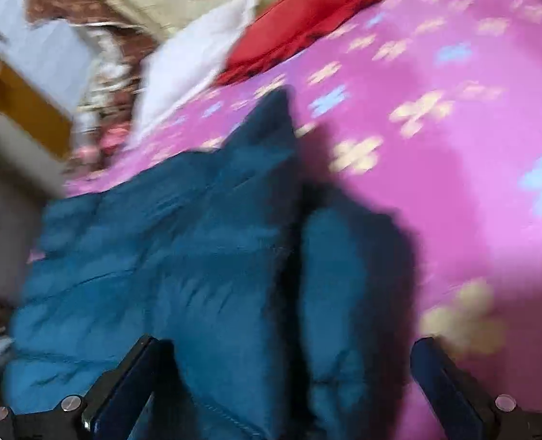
For point (351,36) and point (469,244), how much farther from the camera is the first (inches)? Round it. Write numbers in words.
nine inches
closer one? point (29,248) / the jacket near (182,261)
the jacket near (182,261)
Report the depth value at point (340,250). [inches] Round it. Write numbers in words.
five inches
Would point (219,329) be farther from the viewpoint than point (244,145)? (Y/N)
N
Guess how far point (260,230) is from the lens. [inches] Round it. Write numbers in words.
five inches
So how far is point (244,145) from the jacket near (182,261) (inches)? Round it. Write numbers in words.
three inches
what's the real distance point (469,244) to point (351,36)
[inches] Round it. Write numbers in words.
fourteen inches
